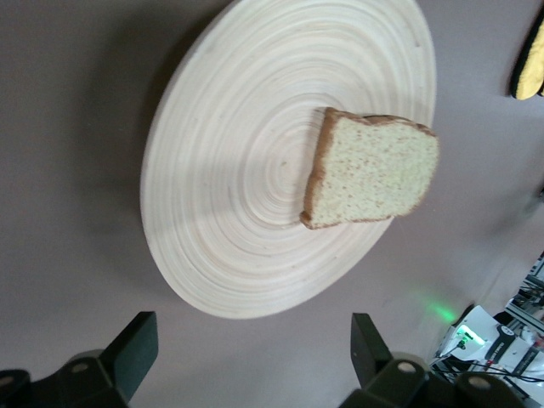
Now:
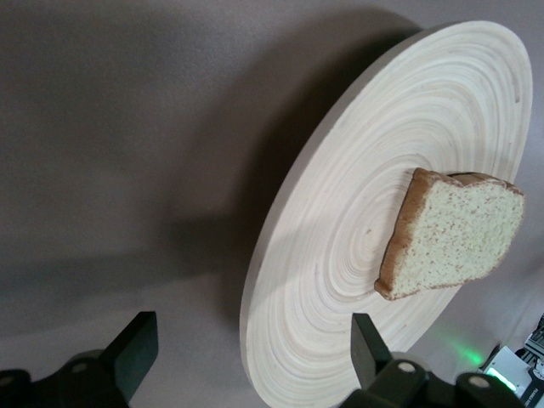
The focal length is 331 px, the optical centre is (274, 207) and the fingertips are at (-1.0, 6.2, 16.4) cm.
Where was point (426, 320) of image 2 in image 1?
[356, 254]
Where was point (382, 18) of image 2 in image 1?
out of view
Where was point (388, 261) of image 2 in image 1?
[308, 193]
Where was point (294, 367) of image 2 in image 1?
[217, 278]
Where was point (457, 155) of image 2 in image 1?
[370, 97]
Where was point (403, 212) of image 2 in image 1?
[318, 149]
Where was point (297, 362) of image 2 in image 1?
[219, 274]
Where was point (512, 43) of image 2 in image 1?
out of view
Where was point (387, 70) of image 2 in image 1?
[247, 4]
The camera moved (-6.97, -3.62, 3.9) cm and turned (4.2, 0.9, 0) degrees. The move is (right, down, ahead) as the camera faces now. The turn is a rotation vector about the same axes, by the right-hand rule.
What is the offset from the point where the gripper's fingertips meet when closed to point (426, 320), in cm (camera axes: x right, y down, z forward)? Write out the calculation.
Same point in image 1: (356, 254)
Lens distortion: small
With the camera's turn undone = (356, 254) rotated by (-4.2, -0.9, 0) degrees = (352, 279)
Shift in x = 352 − 426 = -74 px
Pixels from centre = 352 − 274 = 78 px
Depth = (focal length × move right − pixels from centre × move ahead) ÷ shift = (331 × (-6.97) − 78 × 3.9) ÷ (-74) = (-2307.07 − 304.2) ÷ (-74) = -2611.27 ÷ (-74) = 35.3 cm
Right of the camera ≈ 16.3 cm
Down from the camera ≈ 12.2 cm
Offset = (right, down, depth) − fingertips = (16.3, 12.2, 35.3) − (-1.0, 6.2, 16.4) = (17.3, 6.0, 18.9) cm
Between the fingers? no
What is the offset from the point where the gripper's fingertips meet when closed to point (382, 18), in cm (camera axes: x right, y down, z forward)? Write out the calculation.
Same point in image 1: out of view, so can't triangulate
Estimated depth ≈ 19.4 cm
Right of the camera ≈ 6.4 cm
Down from the camera ≈ -11.3 cm
Offset = (right, down, depth) − fingertips = (6.4, -11.3, 19.4) − (-1.0, 6.2, 16.4) = (7.4, -17.5, 3.0) cm
Between the fingers? no
